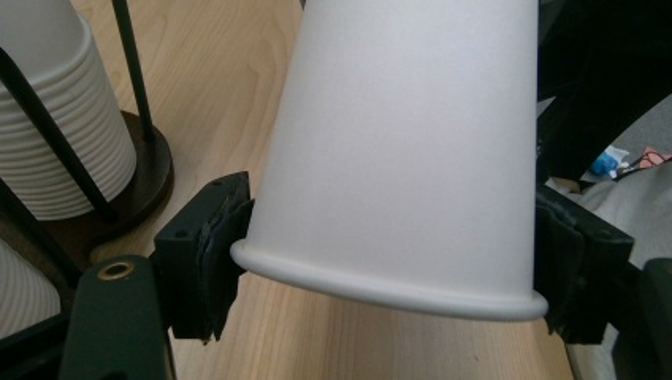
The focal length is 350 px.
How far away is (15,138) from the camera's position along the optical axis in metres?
0.141

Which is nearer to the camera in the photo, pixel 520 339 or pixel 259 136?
pixel 520 339

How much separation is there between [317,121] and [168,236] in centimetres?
3.8

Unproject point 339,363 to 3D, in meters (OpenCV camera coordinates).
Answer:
(0.002, 0.093, 0.184)

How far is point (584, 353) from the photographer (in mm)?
194

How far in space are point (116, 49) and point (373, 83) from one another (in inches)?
12.59

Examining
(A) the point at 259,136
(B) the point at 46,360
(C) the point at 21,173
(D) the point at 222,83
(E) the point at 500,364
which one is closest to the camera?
(B) the point at 46,360

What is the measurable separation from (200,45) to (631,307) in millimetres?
357

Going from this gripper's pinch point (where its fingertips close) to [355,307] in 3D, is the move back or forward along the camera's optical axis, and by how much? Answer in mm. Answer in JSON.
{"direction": "forward", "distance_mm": 93}

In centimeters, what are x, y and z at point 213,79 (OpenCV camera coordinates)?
(-10.7, -9.6, 29.8)

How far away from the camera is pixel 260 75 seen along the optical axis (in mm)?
315

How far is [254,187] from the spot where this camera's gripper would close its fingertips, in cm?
14.7

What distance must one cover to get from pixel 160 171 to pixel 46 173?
2.55 inches

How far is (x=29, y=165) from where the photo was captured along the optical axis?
15.4 cm

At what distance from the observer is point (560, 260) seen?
7.6 cm

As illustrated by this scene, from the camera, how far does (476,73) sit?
6.6 centimetres

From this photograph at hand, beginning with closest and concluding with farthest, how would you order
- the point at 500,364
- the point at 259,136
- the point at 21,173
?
the point at 21,173 → the point at 500,364 → the point at 259,136

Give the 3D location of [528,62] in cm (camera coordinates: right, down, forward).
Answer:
(4.1, -2.7, 7.3)

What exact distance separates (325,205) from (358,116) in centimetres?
1.8

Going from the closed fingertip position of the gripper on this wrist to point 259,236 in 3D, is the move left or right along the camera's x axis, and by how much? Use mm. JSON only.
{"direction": "left", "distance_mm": 26}

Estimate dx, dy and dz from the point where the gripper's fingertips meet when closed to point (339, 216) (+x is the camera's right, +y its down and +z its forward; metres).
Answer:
(-0.009, 0.003, -0.047)

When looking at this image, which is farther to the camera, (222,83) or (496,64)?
(222,83)

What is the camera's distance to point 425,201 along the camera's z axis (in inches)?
2.47

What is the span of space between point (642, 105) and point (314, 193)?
405 mm

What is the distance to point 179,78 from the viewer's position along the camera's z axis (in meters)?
0.291

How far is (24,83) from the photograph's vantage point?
12.0 centimetres

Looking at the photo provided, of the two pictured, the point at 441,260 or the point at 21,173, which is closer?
the point at 441,260
